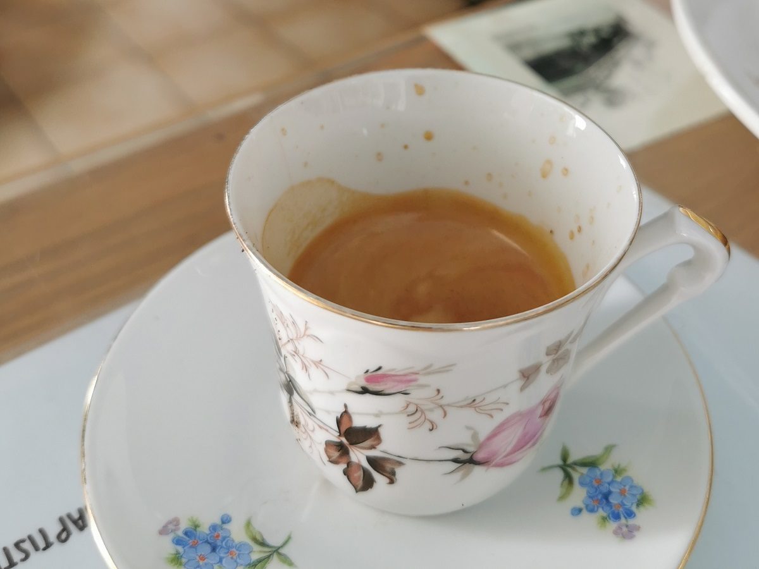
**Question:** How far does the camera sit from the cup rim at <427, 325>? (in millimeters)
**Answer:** 157

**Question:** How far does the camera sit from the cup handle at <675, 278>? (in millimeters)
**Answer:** 183

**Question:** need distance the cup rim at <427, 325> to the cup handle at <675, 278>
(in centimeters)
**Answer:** 5.1

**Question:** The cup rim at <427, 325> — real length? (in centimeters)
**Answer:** 6.2

